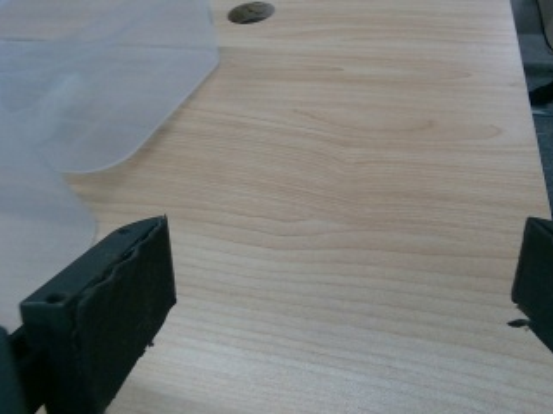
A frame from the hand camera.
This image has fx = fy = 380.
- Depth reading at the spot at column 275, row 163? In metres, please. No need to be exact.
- Approx. 0.25m
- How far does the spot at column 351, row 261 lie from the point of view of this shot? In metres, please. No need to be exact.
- Approx. 0.19m
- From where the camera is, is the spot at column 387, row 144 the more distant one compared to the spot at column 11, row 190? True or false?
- True
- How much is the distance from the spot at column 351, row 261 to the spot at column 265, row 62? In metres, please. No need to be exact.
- Approx. 0.21m
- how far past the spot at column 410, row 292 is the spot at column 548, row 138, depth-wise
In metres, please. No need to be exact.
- Approx. 0.84m
